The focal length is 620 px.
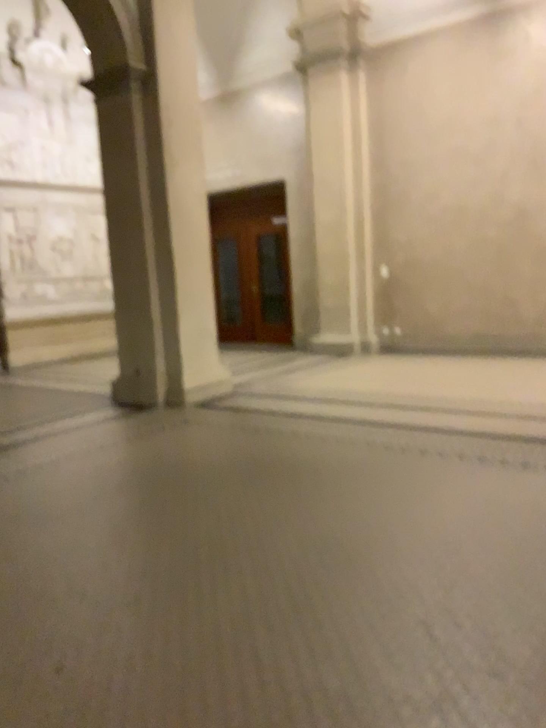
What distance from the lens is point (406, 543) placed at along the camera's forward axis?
2607mm

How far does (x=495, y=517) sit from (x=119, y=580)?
1668mm

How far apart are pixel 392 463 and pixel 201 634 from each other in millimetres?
1922

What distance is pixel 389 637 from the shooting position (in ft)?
6.40

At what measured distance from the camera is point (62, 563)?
2.63m

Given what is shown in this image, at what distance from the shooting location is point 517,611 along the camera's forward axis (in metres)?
2.07

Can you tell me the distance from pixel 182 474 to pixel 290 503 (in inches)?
33.4

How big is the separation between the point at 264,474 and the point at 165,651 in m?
1.72

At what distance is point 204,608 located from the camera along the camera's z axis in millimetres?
2184

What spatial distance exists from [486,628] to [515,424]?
256 centimetres

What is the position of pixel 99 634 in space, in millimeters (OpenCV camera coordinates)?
(-578, 933, 2070)

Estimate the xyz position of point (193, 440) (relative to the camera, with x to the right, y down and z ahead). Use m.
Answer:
(-0.57, 0.61, 4.47)

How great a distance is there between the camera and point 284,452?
4055mm

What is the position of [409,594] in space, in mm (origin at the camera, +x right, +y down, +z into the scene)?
(490, 848, 2197)

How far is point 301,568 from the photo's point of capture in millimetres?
2439

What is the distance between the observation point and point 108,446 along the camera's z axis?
176 inches

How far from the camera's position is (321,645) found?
1925 millimetres
